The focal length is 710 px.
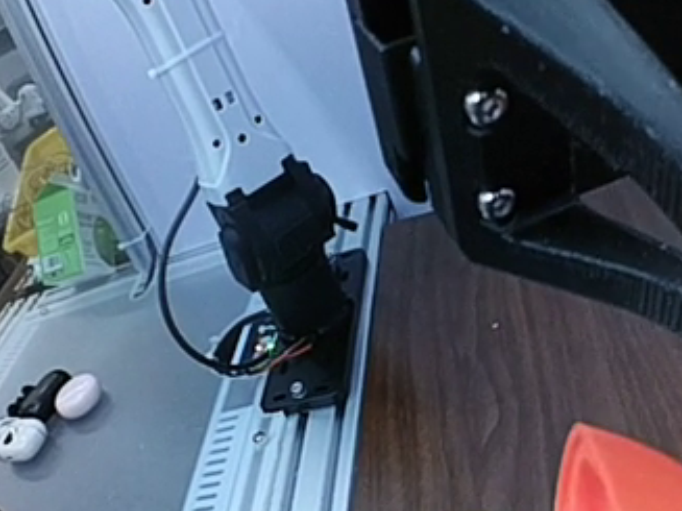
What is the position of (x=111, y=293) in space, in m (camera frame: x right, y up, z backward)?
(-0.279, -0.044, -0.831)

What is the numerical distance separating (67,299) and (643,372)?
0.711m

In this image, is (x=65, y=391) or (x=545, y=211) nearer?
(x=545, y=211)

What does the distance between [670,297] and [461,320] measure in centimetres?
44.5

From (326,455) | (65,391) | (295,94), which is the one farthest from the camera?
(295,94)

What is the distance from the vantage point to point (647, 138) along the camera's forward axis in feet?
0.271

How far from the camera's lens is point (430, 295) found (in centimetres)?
57.7

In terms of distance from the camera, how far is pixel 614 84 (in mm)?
85

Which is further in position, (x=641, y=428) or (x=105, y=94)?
(x=105, y=94)

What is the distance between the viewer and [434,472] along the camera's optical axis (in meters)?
0.417

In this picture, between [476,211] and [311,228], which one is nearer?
[476,211]

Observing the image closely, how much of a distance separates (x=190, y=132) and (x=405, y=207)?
326 millimetres

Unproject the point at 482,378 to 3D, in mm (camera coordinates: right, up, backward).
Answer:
(96, -84, -470)

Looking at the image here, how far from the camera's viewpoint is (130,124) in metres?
0.751

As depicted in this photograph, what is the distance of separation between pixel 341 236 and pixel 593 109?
63.6 centimetres

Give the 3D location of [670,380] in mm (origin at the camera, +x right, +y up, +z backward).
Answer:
(201, -78, -398)

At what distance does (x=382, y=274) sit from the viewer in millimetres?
632

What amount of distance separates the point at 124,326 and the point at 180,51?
15.01 inches

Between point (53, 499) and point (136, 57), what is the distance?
0.441 meters

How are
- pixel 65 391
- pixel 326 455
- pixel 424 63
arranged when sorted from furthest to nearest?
pixel 65 391 → pixel 326 455 → pixel 424 63

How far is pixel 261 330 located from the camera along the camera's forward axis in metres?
0.627

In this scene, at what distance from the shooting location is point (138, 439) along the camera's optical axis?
0.564 m

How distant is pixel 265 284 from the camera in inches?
21.23
